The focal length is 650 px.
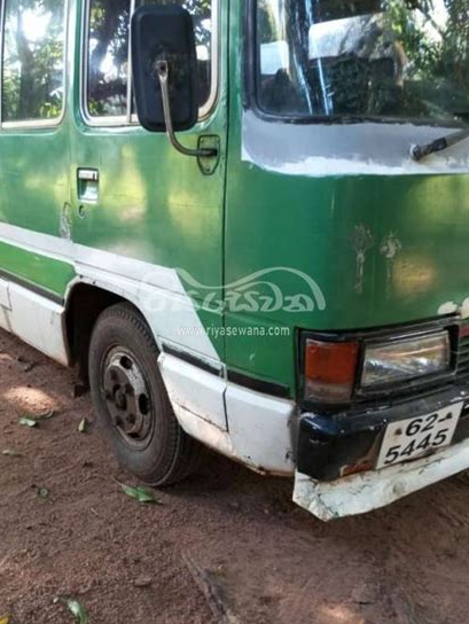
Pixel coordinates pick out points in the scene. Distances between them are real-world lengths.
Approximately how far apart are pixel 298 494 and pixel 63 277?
1.74 m

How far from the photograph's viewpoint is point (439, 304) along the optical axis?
226 centimetres

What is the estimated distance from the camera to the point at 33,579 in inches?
99.5

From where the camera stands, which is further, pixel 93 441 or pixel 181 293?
pixel 93 441

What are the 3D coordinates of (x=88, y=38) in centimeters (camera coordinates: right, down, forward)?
(-66, -124, 291)

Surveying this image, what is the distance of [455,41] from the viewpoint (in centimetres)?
232

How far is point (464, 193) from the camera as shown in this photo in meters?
2.20

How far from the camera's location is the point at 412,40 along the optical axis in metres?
2.21

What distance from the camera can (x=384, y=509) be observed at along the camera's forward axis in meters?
3.03

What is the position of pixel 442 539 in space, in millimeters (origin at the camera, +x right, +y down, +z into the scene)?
(905, 992, 2837)

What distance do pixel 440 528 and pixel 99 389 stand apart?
180cm

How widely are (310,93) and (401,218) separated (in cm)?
50

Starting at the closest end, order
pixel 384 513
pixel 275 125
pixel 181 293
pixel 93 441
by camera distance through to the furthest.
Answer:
pixel 275 125 < pixel 181 293 < pixel 384 513 < pixel 93 441

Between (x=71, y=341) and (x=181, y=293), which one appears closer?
(x=181, y=293)

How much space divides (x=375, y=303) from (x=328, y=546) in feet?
4.04

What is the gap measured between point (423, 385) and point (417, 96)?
1.00 m

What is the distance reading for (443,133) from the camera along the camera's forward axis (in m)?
2.18

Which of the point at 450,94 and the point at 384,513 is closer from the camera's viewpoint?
the point at 450,94

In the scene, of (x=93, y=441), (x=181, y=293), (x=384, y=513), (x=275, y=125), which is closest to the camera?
(x=275, y=125)

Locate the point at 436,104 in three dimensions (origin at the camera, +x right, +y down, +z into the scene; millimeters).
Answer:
(701, -719, 2239)

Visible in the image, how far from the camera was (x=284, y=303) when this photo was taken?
2.16 m

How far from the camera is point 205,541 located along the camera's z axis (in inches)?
110

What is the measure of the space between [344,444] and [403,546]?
92 centimetres
